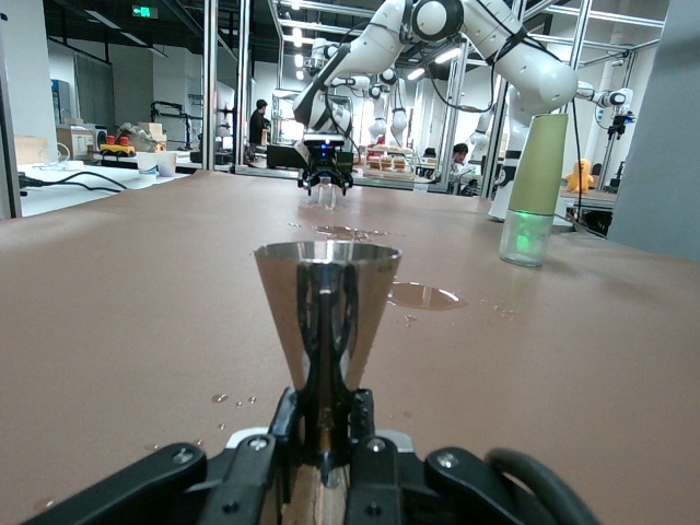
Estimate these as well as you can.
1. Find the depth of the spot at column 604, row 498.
20.7 centimetres or so.
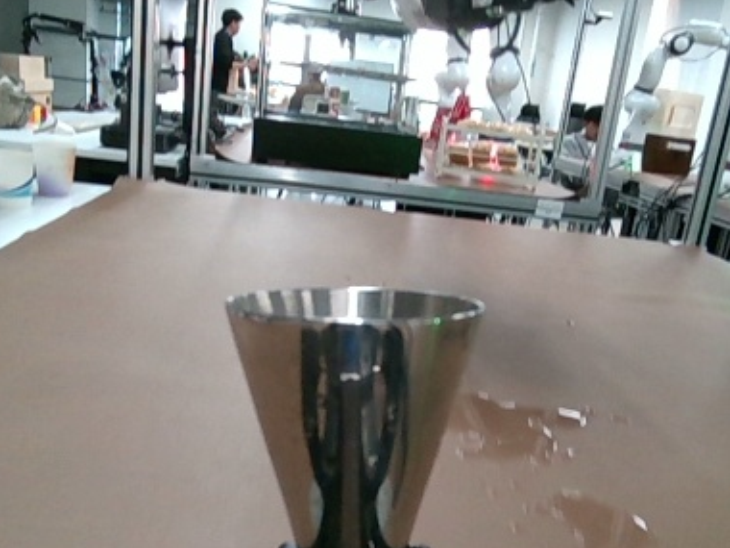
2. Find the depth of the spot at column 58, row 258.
88.1 centimetres or so.
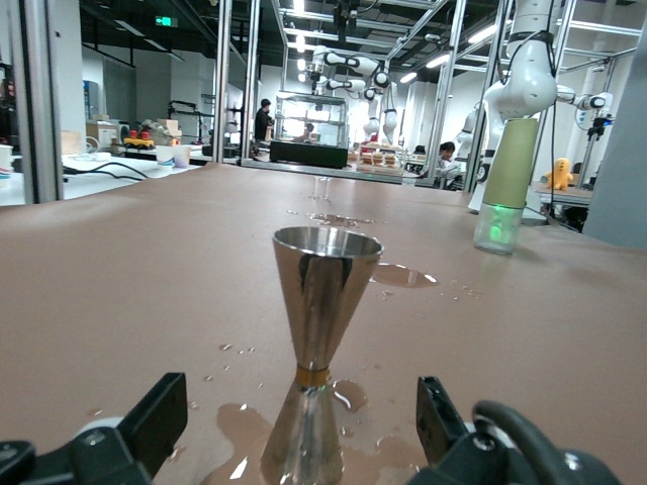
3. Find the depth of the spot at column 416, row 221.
91.9 centimetres or so.
